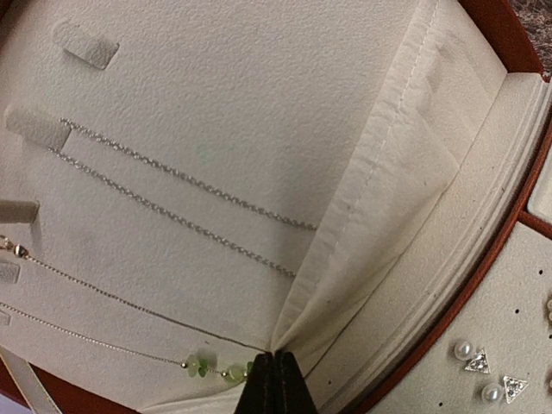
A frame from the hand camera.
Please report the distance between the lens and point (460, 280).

8.1 cm

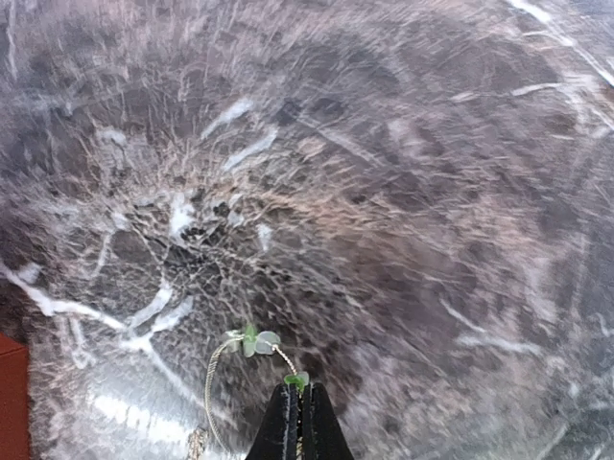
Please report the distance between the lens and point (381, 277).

11.3 cm

